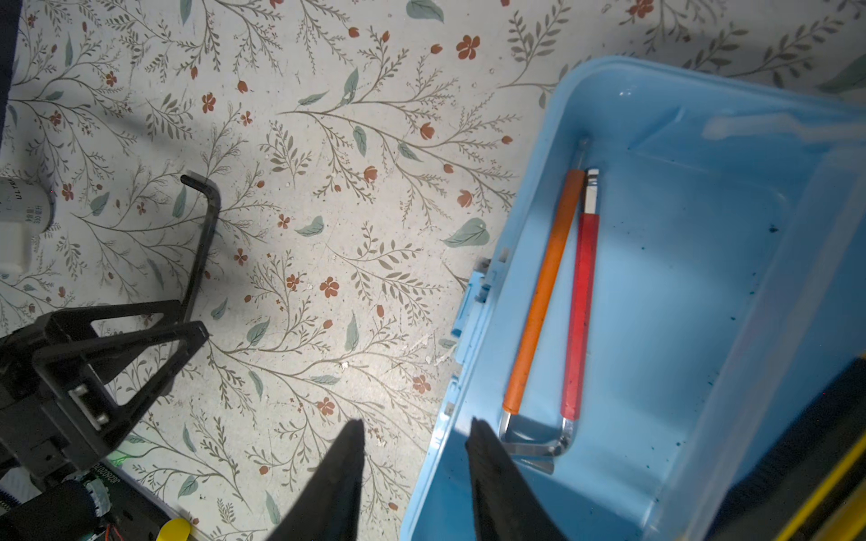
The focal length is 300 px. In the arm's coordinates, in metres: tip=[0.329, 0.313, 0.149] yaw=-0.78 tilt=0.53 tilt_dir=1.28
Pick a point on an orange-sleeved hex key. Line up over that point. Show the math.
Orange-sleeved hex key: at (543, 290)
Where the gripper would land: (464, 336)
Error right in the image ≈ 0.053 m
Error up in the image ≈ 0.034 m
Image right, in the arm's axes = (cos(yaw), sin(yaw)) = (cos(-0.78), sin(-0.78)) = (0.711, -0.703)
Image up, in the arm's axes = (-sin(yaw), cos(yaw)) = (0.703, 0.711)
Move = error right * image right + error up * image up = 0.053 * (0.711, -0.703) + 0.034 * (0.703, 0.711) = (0.062, -0.013) m
New position = tip + move = (0.329, 0.313) + (0.062, -0.013) = (0.391, 0.300) m
Distance to move = sqrt(0.062^2 + (-0.013)^2) = 0.063 m
Lined up before moving (within 0.02 m)? 0.063 >= 0.02, so no
